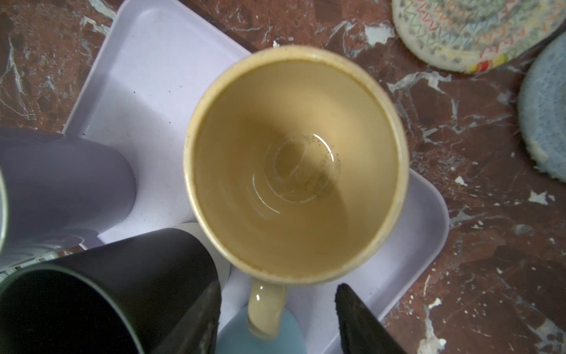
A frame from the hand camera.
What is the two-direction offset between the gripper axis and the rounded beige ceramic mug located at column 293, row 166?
0.012 m to the right; 0.030 m up.
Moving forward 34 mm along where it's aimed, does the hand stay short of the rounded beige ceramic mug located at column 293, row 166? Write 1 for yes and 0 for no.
1
